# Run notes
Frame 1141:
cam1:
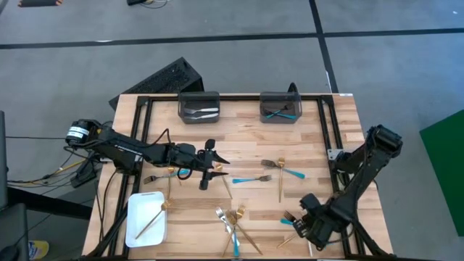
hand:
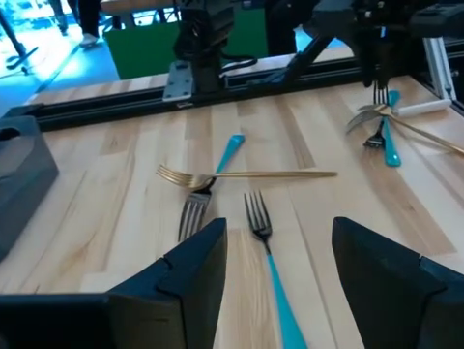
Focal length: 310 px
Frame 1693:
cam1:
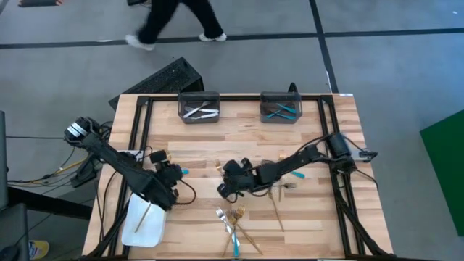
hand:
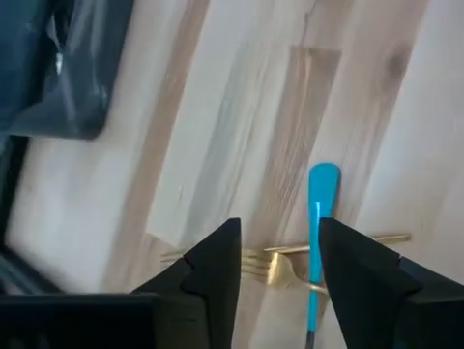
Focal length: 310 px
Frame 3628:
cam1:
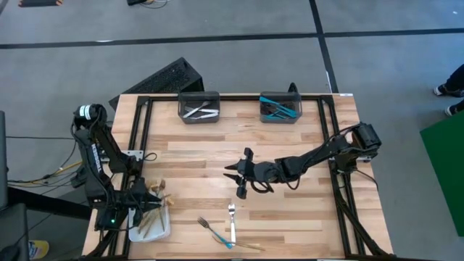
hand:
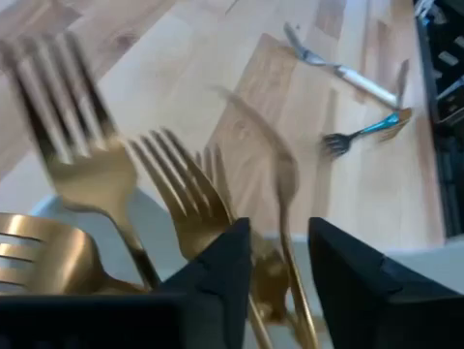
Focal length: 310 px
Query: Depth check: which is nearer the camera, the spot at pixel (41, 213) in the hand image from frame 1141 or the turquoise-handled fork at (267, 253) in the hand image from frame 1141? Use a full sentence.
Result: Of the spot at pixel (41, 213) in the hand image from frame 1141 and the turquoise-handled fork at (267, 253) in the hand image from frame 1141, the shallower in depth is the turquoise-handled fork at (267, 253) in the hand image from frame 1141.
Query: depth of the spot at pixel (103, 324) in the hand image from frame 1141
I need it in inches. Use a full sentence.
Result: The picture puts the spot at pixel (103, 324) in the hand image from frame 1141 at a depth of 1.4 inches.
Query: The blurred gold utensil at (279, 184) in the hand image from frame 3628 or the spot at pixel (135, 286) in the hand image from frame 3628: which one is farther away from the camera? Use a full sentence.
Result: Checking the blurred gold utensil at (279, 184) in the hand image from frame 3628 against the spot at pixel (135, 286) in the hand image from frame 3628, the farther from the camera turns out to be the blurred gold utensil at (279, 184) in the hand image from frame 3628.
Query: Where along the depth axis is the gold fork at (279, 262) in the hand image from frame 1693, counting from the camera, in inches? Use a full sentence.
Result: The distance between the lens and the gold fork at (279, 262) in the hand image from frame 1693 is 8.8 inches.
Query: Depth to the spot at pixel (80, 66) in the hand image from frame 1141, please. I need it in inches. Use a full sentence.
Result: The range from the camera to the spot at pixel (80, 66) in the hand image from frame 1141 is 122.8 inches.
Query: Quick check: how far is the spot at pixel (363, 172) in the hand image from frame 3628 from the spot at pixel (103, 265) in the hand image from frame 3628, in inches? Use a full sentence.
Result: The straight-line distance between the spot at pixel (363, 172) in the hand image from frame 3628 and the spot at pixel (103, 265) in the hand image from frame 3628 is 8.9 inches.
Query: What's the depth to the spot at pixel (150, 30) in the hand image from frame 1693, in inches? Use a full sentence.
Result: The camera sees the spot at pixel (150, 30) in the hand image from frame 1693 at a depth of 12.5 inches.
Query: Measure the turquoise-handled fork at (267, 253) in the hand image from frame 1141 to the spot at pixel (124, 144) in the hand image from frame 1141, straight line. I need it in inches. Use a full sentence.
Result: The segment joining the turquoise-handled fork at (267, 253) in the hand image from frame 1141 and the spot at pixel (124, 144) in the hand image from frame 1141 has a length of 12.1 inches.
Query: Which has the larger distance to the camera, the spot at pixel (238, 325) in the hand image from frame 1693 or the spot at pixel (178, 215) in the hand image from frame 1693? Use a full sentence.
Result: Ranking the spot at pixel (238, 325) in the hand image from frame 1693 and the spot at pixel (178, 215) in the hand image from frame 1693 by depth, the farther comes out as the spot at pixel (178, 215) in the hand image from frame 1693.
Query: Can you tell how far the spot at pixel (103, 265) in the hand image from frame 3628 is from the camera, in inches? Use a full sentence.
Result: Relative to the camera, the spot at pixel (103, 265) in the hand image from frame 3628 sits at a depth of 6.2 inches.
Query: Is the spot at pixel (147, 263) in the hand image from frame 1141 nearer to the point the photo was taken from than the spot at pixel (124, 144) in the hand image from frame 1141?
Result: yes
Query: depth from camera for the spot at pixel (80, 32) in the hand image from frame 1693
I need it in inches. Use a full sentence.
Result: The camera is separated from the spot at pixel (80, 32) in the hand image from frame 1693 by 11.4 inches.
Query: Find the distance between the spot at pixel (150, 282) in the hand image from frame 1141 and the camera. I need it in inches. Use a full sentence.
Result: The depth of the spot at pixel (150, 282) in the hand image from frame 1141 is 2.5 inches.
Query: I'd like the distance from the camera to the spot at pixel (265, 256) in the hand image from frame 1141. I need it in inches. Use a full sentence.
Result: Relative to the camera, the spot at pixel (265, 256) in the hand image from frame 1141 sits at a depth of 11.7 inches.
